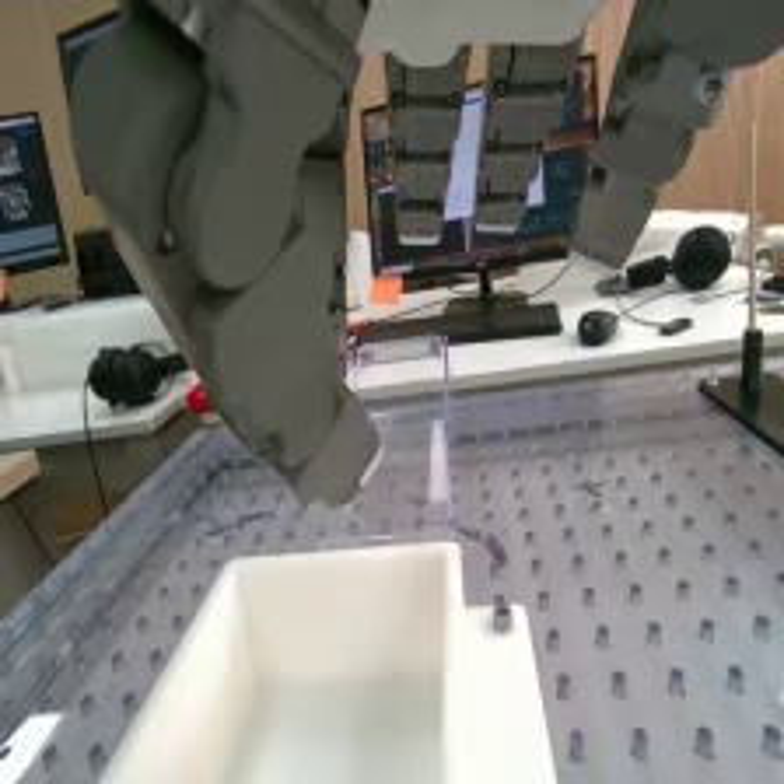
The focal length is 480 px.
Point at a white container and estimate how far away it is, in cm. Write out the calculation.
Location: (351, 666)
Edges: (169, 665), (533, 665)
Size in pixels = 533 - 169 = 364 px
Real size ≈ 15.3 cm
Distance = focal length · real size / size in pixels = 480 · 15.3 / 364 = 20.2 cm
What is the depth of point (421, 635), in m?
0.21
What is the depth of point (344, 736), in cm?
19.9
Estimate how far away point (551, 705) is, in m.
0.21
